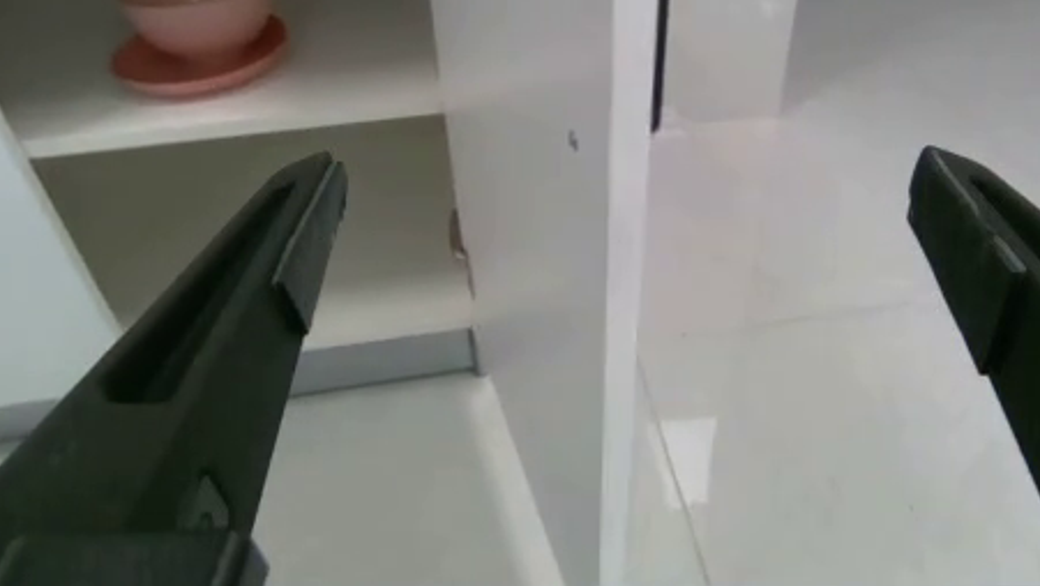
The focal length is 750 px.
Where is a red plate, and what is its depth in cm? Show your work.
Location: (162, 74)
Edge pixels: (114, 73), (285, 49)
Size in pixels = sqrt((285 - 114)^2 + (73 - 49)^2) = 173 px
Real size: about 16.1 cm
Distance = focal length * real size / size in pixels = 750 * 16.1 / 173 = 69.8 cm
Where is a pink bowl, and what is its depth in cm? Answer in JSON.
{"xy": [194, 26], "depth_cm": 70.0}
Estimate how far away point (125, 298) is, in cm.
85.8
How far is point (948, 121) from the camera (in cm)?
134.3
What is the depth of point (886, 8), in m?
1.660
